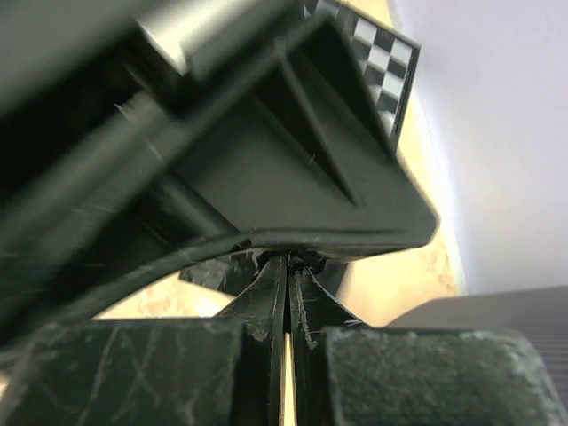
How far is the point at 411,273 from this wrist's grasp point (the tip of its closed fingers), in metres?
0.420

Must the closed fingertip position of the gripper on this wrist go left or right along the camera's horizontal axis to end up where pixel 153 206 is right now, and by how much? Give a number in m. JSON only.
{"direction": "left", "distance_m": 0.025}

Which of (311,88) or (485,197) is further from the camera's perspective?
(485,197)

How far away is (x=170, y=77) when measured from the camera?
0.058 m

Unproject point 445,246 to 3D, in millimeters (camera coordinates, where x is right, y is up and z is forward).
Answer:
(246, -45, 554)

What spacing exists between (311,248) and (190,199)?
34 mm

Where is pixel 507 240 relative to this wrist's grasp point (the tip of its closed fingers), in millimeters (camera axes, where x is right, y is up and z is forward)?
(314, -15, 350)

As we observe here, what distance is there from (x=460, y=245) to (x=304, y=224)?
1.791 feet

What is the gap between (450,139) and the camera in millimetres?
574

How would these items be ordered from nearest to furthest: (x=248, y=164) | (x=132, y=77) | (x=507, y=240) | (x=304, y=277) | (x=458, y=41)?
(x=132, y=77) < (x=248, y=164) < (x=304, y=277) < (x=507, y=240) < (x=458, y=41)

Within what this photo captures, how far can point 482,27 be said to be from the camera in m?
0.499

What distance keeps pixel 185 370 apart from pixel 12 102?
4.2cm

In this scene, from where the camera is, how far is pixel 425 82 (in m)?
0.606

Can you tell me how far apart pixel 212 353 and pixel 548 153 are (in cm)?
53.0

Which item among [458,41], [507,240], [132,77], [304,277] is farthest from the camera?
[458,41]

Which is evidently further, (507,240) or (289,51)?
(507,240)

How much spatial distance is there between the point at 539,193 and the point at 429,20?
1.126 ft

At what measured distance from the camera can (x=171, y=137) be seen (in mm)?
64

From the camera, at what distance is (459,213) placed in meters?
0.568

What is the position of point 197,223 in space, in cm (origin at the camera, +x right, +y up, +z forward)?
(-1.9, -0.1, 7.0)

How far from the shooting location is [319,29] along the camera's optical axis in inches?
3.40

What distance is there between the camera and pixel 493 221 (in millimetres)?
516

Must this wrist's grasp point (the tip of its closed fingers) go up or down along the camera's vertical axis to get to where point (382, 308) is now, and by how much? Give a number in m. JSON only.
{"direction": "down", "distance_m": 0.110}

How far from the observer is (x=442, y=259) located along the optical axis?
1.792 ft

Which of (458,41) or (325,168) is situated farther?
(458,41)

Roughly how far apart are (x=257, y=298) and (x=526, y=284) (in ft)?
1.696

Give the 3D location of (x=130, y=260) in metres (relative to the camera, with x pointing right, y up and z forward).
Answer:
(-0.033, -0.009, 0.071)
